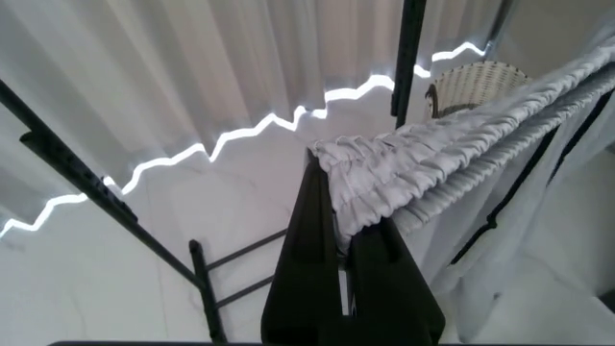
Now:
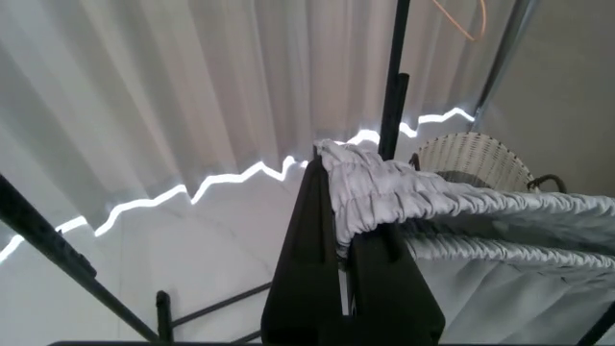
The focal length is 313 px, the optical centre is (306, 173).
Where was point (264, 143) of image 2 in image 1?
[274, 94]
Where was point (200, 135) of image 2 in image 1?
[211, 89]
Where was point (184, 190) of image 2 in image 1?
[201, 149]
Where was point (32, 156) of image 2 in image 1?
[53, 120]
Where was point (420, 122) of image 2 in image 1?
[433, 60]
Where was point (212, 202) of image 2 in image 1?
[230, 157]
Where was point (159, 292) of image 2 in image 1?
[191, 241]
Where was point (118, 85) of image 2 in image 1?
[126, 41]
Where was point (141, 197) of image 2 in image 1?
[160, 156]
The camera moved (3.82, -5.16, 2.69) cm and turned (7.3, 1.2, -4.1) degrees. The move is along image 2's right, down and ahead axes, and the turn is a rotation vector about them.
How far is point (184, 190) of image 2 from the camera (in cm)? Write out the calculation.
In image 1: (201, 149)
Lens distortion: small
Corrected for the turn = (201, 149) rotated by (-7.3, -1.2, 4.1) degrees = (195, 181)
Parallax in x = 195 - 184 = 11 px
Pixels from centre = 195 - 306 = -111 px
Depth = (focal length × move right - pixels from centre × move ahead) / parallax = (313 × 3.82 - (-111) × 2.69) / 11 = (1195.66 - (-298.59)) / 11 = 1494.25 / 11 = 135.8 cm
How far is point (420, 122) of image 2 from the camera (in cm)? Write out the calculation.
In image 1: (433, 60)
Lens distortion: small
Corrected for the turn = (433, 60) rotated by (-7.3, -1.2, 4.1) degrees = (427, 113)
Parallax in y = 113 - 122 = -9 px, too small to triangulate
Depth by eye ≈ 172.3 cm
